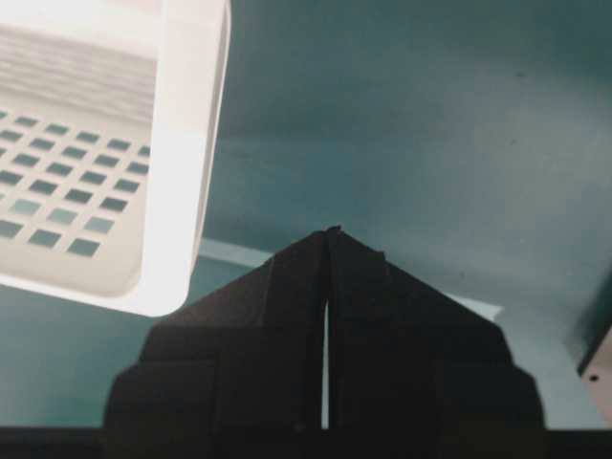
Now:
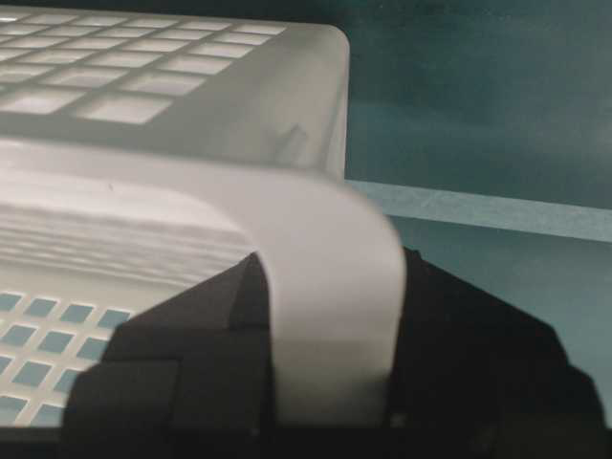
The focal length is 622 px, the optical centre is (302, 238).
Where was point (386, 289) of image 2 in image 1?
[172, 308]
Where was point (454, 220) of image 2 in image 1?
[248, 264]
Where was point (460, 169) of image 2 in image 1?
[251, 237]
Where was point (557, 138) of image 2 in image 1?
[300, 227]
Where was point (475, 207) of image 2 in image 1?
[259, 258]
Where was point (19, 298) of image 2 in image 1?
out of view
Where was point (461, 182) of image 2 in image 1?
[252, 244]
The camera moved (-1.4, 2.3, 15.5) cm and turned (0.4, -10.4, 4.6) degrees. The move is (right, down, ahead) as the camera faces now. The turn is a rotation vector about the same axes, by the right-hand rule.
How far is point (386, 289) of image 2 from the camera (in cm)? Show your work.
Match in image 1: (172, 308)
Lens distortion: small
With the camera's turn undone = (172, 308) rotated by (-0.4, 10.4, -4.6) degrees = (293, 316)
Parallax in x = 293 − 386 = -93 px
Pixels from centre = 293 − 302 = -9 px
Depth = (focal length × move right − pixels from centre × move ahead) / parallax = (622 × (-1.4) − (-9) × 15.5) / (-93) = (-870.8 − (-139.5)) / (-93) = -731.3 / (-93) = 7.9 cm
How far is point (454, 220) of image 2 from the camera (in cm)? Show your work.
Match in image 1: (248, 264)
Lens distortion: small
With the camera's turn undone = (248, 264) rotated by (-0.4, 10.4, -4.6) degrees = (364, 268)
Parallax in x = 364 − 454 = -90 px
Pixels from centre = 364 − 302 = 62 px
Depth = (focal length × move right − pixels from centre × move ahead) / parallax = (622 × (-1.4) − 62 × 15.5) / (-90) = (-870.8 − 961) / (-90) = -1831.8 / (-90) = 20.4 cm
